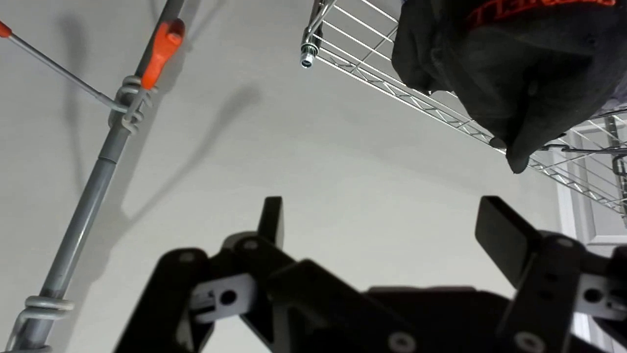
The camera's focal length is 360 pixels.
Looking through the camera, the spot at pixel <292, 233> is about 78.5 cm away.
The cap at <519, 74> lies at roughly 33.1 cm from the camera.
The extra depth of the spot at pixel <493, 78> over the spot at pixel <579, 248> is 23.0 cm.
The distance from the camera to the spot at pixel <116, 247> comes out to 66.0 cm.
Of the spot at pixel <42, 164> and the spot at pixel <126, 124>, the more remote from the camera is the spot at pixel <42, 164>.
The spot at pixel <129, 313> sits 63.4 cm from the camera.
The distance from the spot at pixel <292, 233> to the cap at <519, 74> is 55.7 cm.
